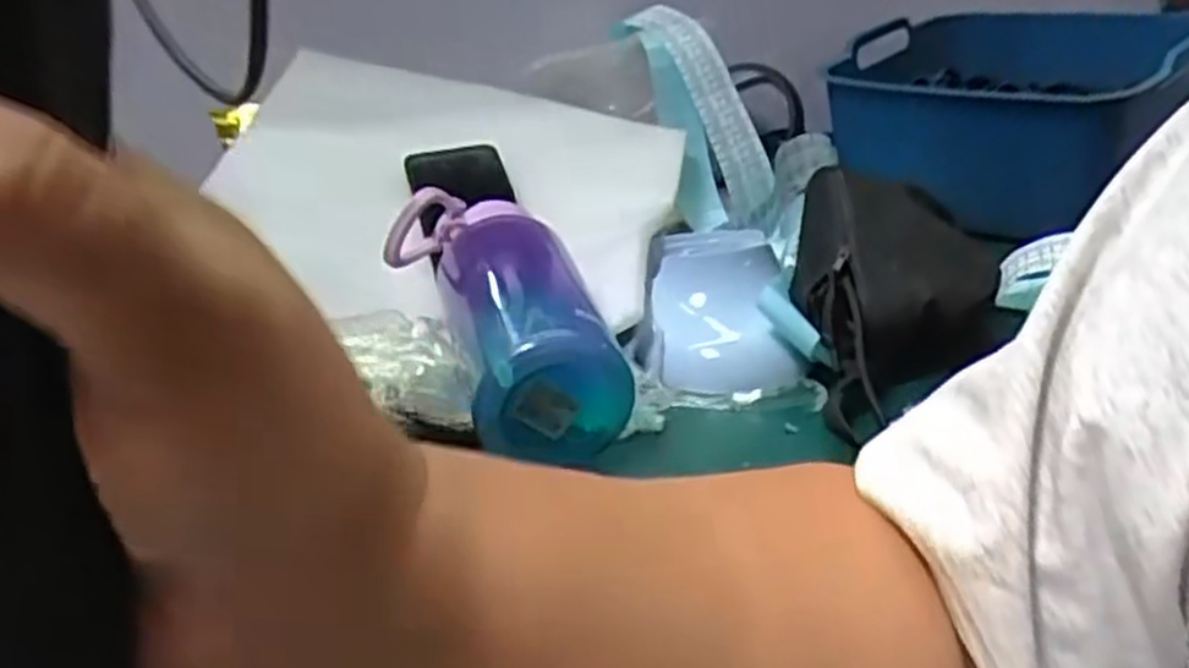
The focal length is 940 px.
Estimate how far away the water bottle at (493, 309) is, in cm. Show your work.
Opposite edges: (436, 187), (583, 465)
Actual size ≈ 18.8 cm
Apparent size = √((583 - 436)² + (465 - 187)²) = 314 px
Depth = focal length × actual size / apparent size = 940 × 18.8 / 314 = 56.3 cm
